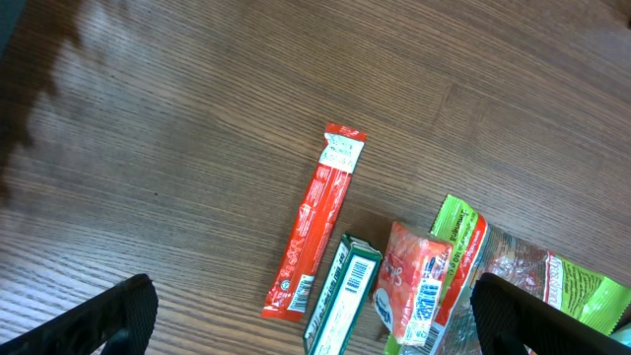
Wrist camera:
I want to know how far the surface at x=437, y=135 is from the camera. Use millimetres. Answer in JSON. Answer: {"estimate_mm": 259}
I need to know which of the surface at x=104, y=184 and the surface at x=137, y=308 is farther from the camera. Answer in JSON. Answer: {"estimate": "surface at x=104, y=184"}
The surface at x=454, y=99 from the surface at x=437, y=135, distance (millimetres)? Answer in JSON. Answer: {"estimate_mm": 32}
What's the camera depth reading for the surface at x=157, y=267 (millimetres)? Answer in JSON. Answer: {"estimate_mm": 231}
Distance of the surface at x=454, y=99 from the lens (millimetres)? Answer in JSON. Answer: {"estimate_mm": 258}
